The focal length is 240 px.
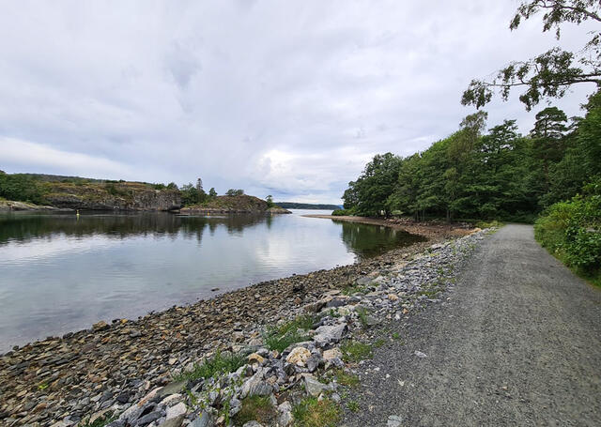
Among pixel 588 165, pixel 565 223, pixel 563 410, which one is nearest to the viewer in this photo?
pixel 563 410

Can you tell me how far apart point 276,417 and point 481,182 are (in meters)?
43.8

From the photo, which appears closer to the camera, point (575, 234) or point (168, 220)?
point (575, 234)

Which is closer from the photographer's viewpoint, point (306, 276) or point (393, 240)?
point (306, 276)

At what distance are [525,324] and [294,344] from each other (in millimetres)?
4786

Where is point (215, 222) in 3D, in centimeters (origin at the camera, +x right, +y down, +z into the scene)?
(-2117, 234, 6059)

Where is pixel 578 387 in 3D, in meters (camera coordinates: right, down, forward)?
(3.72, 2.32, 3.25)

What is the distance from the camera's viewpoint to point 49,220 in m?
49.2

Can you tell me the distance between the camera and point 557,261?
10.5 m

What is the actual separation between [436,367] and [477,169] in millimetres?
41948

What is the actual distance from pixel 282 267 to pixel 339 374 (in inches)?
553

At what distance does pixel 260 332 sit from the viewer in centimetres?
667

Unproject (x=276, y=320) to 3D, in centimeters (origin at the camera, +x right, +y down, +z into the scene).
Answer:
(-79, 351, 798)

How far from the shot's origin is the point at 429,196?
137 ft

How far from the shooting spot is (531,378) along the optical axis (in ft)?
11.2

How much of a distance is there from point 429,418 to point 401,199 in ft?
171

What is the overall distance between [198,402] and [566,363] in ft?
17.8

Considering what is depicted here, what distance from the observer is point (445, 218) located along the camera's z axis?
4600 centimetres

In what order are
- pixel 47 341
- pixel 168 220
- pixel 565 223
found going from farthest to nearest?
pixel 168 220
pixel 565 223
pixel 47 341

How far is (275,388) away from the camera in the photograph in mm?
3289

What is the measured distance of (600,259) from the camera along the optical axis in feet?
25.7

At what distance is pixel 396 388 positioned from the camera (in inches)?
128

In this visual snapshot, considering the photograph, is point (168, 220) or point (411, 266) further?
point (168, 220)
